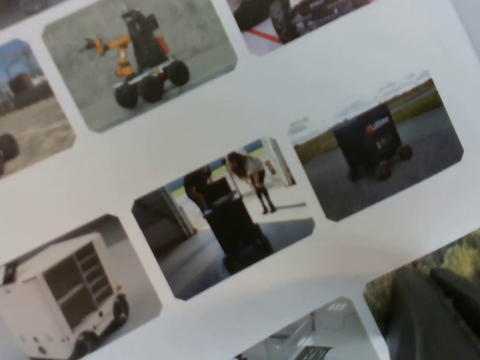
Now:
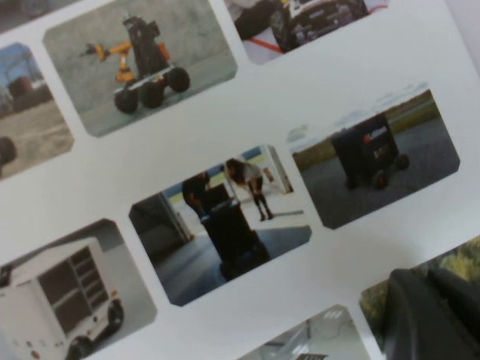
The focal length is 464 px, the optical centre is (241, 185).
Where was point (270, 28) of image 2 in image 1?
[269, 19]
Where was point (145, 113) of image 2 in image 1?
[145, 108]
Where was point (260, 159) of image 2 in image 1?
[261, 151]
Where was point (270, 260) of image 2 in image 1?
[273, 253]
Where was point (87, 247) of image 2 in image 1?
[91, 243]
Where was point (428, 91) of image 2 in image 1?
[430, 80]
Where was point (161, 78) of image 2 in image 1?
[161, 71]
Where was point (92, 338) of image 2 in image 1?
[97, 333]
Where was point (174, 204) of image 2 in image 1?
[176, 198]
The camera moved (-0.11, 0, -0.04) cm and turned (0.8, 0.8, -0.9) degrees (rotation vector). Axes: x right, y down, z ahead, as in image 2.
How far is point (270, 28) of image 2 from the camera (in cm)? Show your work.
Same point in image 1: (269, 19)
Lens distortion: small
Corrected for the turn = (269, 19) rotated by (-0.8, -0.8, 0.9) degrees = (265, 27)
Disparity in x = 265 - 270 = -5 px, too small to triangulate
Depth ≈ 12.2 cm
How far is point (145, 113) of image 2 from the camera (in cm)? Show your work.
Same point in image 1: (145, 108)
Lens distortion: small
Corrected for the turn = (145, 108) rotated by (-0.8, -0.8, 0.9) degrees = (140, 113)
Disparity in x = 140 - 145 = -5 px, too small to triangulate
Depth ≈ 11.7 cm
